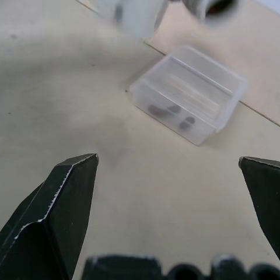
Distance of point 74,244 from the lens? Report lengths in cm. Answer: about 7.4 cm
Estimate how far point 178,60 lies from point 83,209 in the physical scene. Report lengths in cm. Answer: about 28.7 cm
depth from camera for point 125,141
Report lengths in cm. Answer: about 24.0 cm
